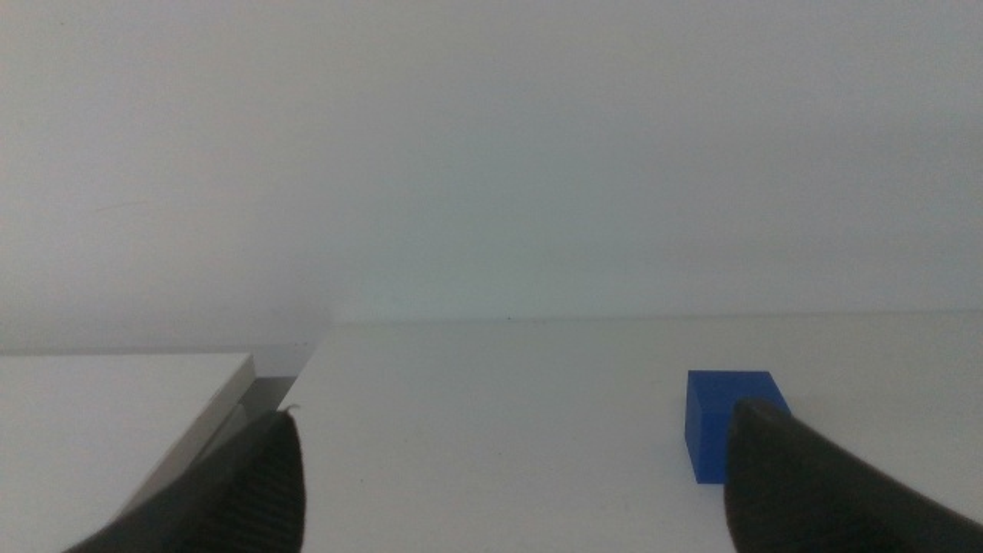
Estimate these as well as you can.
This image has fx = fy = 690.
(1) If I wanted my jaws lined up with the blue cube, how far would I slide sideways? Reply in plain English.
Solution: To line the gripper up with the blue cube, it needs to move 135 millimetres right.
(2) depth from camera for the blue cube
Reply in plain English.
Solution: The blue cube lies at roughly 431 millimetres from the camera.
